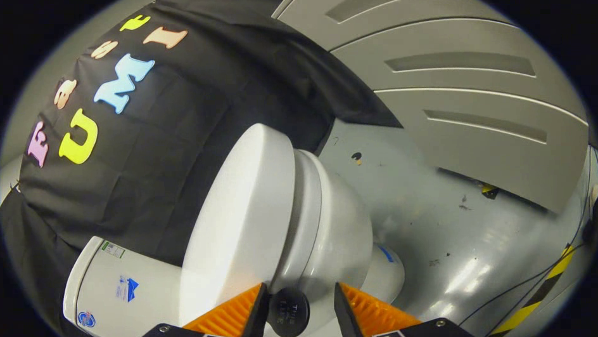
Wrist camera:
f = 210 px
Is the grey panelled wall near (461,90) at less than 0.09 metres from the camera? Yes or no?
No.

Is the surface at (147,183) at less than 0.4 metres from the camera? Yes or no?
No.

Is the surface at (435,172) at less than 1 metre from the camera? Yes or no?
Yes.

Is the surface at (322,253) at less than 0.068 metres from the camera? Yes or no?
No.

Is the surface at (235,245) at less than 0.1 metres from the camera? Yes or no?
No.

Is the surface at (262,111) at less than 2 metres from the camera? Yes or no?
Yes.

